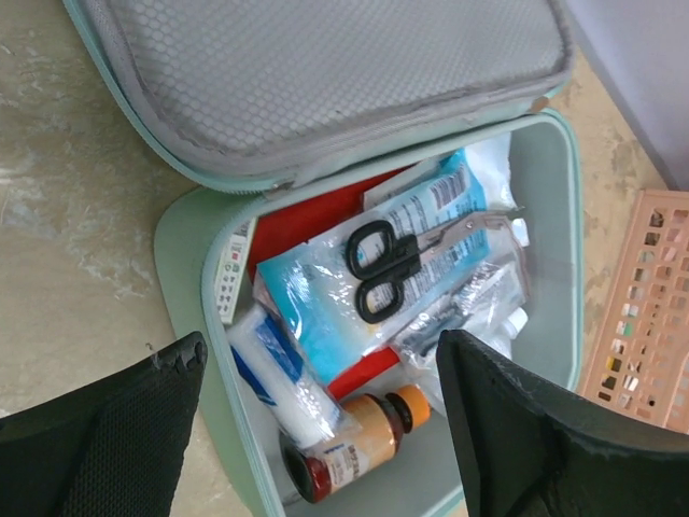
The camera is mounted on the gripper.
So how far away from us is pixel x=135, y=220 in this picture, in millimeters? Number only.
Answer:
234
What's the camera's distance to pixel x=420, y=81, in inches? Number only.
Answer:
8.2
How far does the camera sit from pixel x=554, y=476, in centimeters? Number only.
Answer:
7.6
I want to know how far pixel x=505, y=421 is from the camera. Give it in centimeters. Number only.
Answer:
10.0
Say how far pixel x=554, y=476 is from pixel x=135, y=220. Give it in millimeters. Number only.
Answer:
219
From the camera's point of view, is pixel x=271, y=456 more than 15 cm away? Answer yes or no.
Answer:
yes
